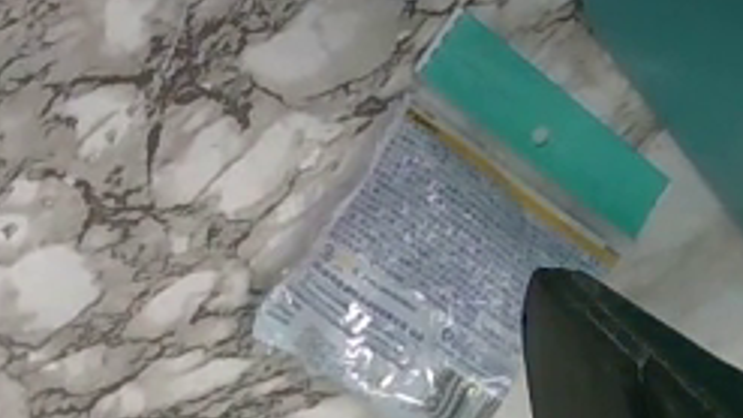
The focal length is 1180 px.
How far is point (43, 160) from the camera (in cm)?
28.3
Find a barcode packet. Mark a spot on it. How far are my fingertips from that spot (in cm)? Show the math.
Where the fingertips would meet: pixel (224, 297), depth ~ 14.9 cm
Barcode packet: pixel (494, 181), depth ~ 29.8 cm
Forward = object depth - fingertip depth = 29.8 - 14.9 = 14.9 cm
Right of the fingertips ~ 6.1 cm
Down from the fingertips ~ -1.1 cm
Total distance = sqrt(forward**2 + right**2 + down**2) = sqrt(14.9**2 + 6.1**2 + (-1.1)**2) = 16.1 cm
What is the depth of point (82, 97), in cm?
28.0
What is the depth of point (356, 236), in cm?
29.0
